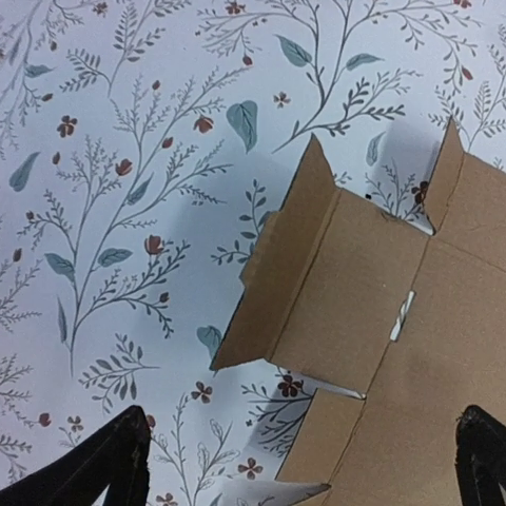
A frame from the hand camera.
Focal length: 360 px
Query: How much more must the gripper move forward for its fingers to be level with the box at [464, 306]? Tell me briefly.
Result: 10.3cm in the pointing direction.
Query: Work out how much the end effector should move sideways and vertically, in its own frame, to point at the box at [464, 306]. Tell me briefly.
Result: The gripper should go 9.6cm to the right and 2.8cm down.
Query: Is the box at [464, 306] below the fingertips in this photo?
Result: No.
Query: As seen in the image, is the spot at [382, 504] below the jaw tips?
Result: Yes.
